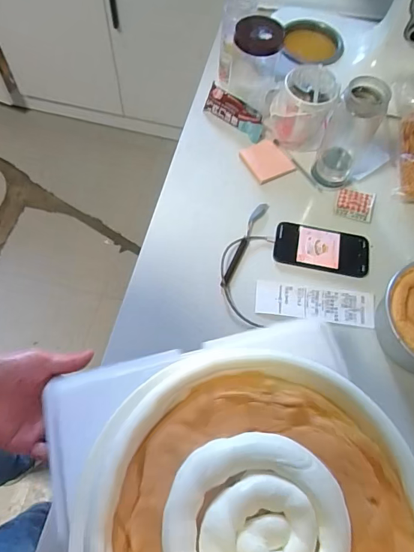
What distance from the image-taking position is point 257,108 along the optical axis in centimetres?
76.4

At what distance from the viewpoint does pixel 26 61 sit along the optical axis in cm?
158.5

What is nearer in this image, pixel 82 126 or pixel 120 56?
pixel 120 56

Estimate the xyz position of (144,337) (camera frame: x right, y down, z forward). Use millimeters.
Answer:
(-92, 91, 617)

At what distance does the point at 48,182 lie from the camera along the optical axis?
1890 mm

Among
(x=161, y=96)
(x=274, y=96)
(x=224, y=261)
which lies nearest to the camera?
(x=224, y=261)

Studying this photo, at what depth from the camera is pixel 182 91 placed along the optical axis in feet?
5.192

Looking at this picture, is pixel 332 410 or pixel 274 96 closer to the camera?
pixel 332 410

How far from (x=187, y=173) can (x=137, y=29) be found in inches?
37.41

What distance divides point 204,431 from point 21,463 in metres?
1.035

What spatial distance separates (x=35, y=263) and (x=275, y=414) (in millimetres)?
1421

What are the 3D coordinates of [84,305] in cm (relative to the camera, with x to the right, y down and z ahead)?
(-42.2, 10.1, 144.4)

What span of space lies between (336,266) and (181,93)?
1.196 meters

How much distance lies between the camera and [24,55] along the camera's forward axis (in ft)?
5.135

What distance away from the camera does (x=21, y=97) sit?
1746 millimetres

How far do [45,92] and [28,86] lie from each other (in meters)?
0.067

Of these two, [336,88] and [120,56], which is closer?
[336,88]

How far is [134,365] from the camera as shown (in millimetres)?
449

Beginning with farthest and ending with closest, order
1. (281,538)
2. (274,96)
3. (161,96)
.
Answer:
(161,96) > (274,96) > (281,538)

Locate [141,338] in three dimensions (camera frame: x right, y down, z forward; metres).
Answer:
(-0.096, 0.093, 0.618)

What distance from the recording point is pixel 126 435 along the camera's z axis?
10.36 inches

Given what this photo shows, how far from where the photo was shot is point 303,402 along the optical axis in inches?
10.93

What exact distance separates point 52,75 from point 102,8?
383mm
